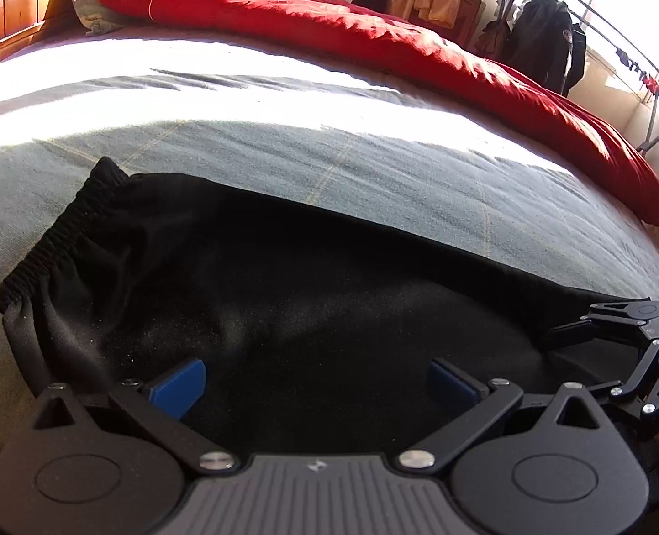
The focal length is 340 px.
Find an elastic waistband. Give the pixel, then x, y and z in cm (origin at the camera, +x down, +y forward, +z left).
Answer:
(51,247), at (-1.3, 13.8, 14.8)

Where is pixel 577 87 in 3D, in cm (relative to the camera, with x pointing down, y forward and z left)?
(-132.4, 172.6, -181.4)

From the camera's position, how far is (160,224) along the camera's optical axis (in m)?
0.18

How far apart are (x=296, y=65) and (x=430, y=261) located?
1.597ft

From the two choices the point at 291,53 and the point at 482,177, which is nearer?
the point at 482,177

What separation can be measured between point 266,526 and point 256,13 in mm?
829

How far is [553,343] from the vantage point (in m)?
0.23

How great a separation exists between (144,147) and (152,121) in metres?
0.06

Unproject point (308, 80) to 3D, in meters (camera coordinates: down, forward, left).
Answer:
(-0.299, 0.486, 0.032)

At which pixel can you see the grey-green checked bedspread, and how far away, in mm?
(366, 169), 323 mm

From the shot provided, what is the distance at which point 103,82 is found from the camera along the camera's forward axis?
346mm

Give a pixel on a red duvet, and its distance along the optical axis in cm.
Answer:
(412, 50), 60.1 cm

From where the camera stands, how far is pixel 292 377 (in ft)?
0.54

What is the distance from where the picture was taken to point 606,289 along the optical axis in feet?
1.05

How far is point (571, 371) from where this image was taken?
0.22 meters

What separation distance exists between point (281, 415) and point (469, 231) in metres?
0.24

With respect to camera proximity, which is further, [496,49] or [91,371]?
[496,49]

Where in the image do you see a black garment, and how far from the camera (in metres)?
(302, 292), 0.197 metres

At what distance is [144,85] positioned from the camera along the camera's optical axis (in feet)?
1.17

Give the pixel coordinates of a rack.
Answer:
(591, 9)

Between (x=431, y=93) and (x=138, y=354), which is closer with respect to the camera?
(x=138, y=354)

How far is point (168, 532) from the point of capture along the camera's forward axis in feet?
0.12
